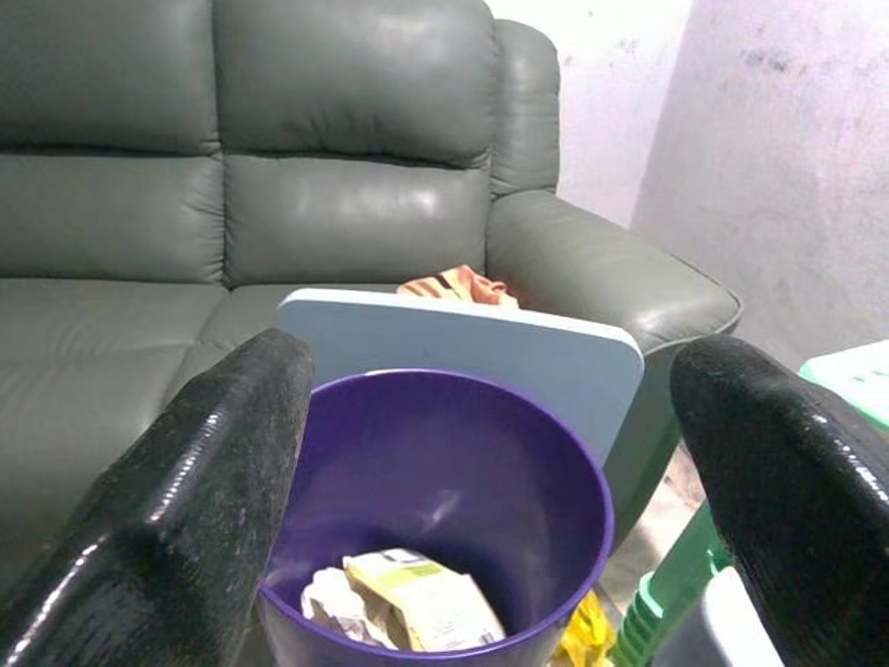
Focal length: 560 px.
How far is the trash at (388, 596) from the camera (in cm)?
57.2
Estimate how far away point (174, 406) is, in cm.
7.0
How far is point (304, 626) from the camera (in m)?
0.336
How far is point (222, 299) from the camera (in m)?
0.974
